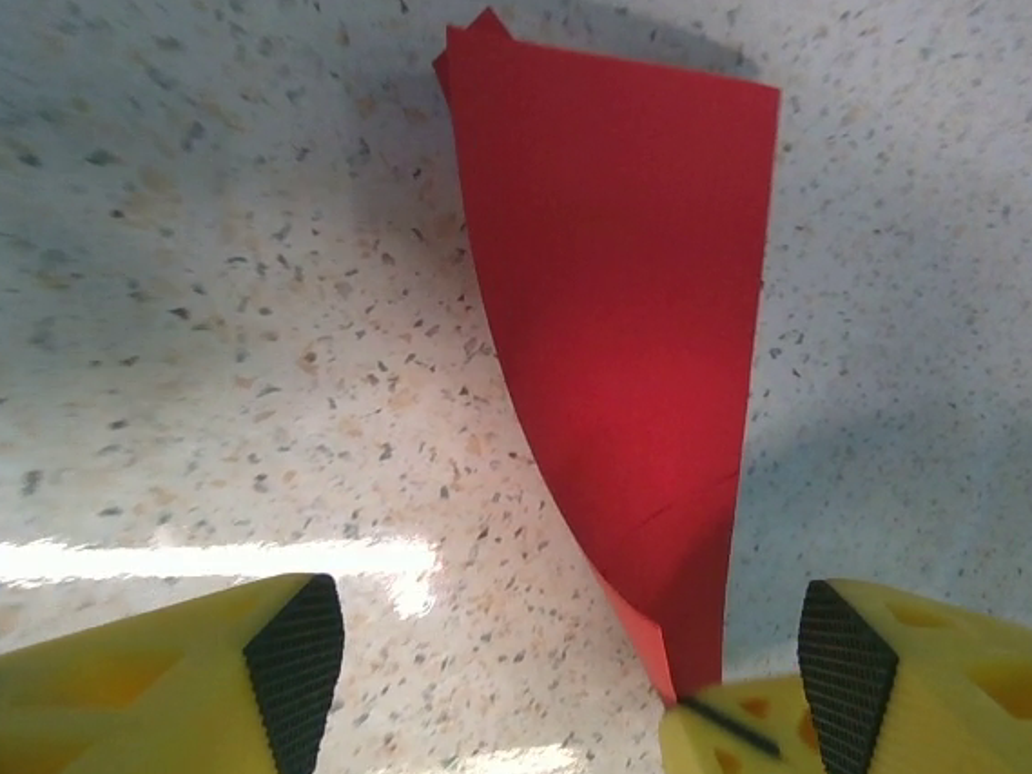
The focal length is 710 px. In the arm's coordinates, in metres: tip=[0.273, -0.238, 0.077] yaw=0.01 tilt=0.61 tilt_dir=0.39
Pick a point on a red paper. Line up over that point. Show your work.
Red paper: at (615, 174)
Spot straight below the gripper: (402, 448)
Offset right in the picture ≈ 0.050 m
Offset up in the picture ≈ 0.055 m
Picture right, in the arm's axes = (cos(yaw), sin(yaw)) = (cos(0.01), sin(0.01)) = (1.000, 0.010)
Picture up, in the arm's axes = (-sin(yaw), cos(yaw)) = (-0.010, 1.000)
Move = offset right × picture right + offset up × picture up = 0.050 × (1.000, 0.010) + 0.055 × (-0.010, 1.000) = (0.049, 0.056) m
New position = tip + move = (0.273, -0.238) + (0.049, 0.056) = (0.322, -0.182) m
Distance to move = √(0.049² + 0.056²) = 0.074 m
Lined up already (within 0.02 m)? 0.074 ≥ 0.02, so no
